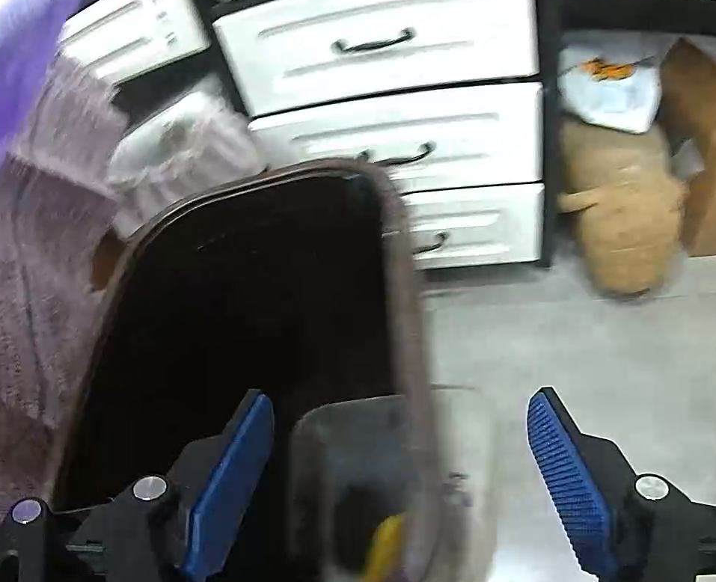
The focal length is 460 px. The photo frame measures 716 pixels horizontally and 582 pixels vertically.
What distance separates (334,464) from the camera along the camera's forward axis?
477 millimetres

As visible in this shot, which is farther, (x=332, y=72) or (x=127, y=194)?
(x=127, y=194)

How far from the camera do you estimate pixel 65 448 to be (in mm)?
210

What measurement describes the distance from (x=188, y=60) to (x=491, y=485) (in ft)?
2.32

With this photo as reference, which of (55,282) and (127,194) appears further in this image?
(127,194)

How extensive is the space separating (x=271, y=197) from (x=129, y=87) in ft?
1.76

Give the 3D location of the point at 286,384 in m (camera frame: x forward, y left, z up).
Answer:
(0.492, 0.079, -0.101)

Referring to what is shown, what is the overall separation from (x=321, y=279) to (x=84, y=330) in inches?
7.73

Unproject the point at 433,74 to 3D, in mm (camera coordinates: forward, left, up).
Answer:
(583, -100, 301)

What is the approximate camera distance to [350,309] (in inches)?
16.02

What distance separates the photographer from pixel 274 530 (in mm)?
422

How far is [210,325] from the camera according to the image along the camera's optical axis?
38.7 centimetres

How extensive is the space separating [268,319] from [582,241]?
592mm

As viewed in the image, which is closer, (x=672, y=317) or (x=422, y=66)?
(x=422, y=66)

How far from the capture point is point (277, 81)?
626 millimetres

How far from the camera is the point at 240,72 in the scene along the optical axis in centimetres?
61.8

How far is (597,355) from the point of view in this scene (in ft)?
2.36
